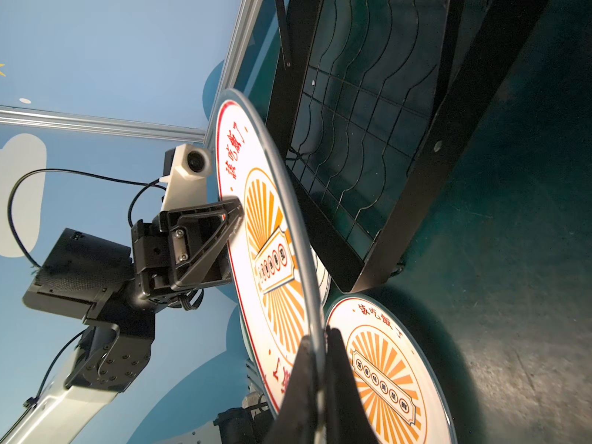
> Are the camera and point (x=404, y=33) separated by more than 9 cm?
yes
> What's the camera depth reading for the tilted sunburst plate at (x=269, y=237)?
around 15.2 cm
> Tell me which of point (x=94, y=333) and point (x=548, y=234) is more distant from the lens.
point (x=94, y=333)
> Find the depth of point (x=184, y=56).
around 59.8 cm
